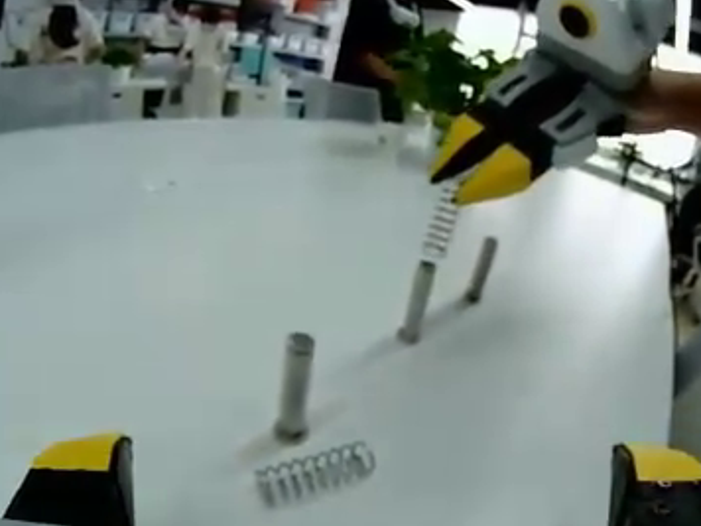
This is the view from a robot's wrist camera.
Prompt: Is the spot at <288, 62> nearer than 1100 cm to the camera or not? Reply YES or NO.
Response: YES

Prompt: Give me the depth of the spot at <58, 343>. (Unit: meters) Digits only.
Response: 0.208

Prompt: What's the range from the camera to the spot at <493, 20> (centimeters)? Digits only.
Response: 447.8

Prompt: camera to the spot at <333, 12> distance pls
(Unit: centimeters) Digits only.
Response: 491.5

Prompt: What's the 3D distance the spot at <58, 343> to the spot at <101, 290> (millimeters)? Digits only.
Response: 68

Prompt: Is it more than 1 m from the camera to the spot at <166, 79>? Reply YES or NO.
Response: YES

